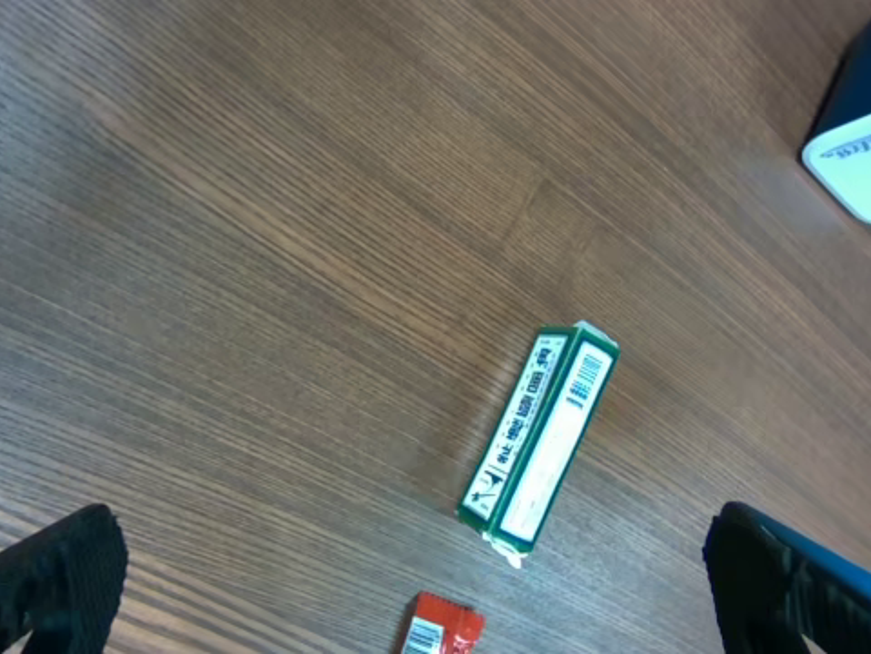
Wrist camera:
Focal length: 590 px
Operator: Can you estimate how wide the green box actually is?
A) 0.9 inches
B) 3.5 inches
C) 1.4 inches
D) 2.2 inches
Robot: C)
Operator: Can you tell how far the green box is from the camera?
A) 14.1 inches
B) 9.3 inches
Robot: B)
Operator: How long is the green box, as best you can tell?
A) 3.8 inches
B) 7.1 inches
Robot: A)
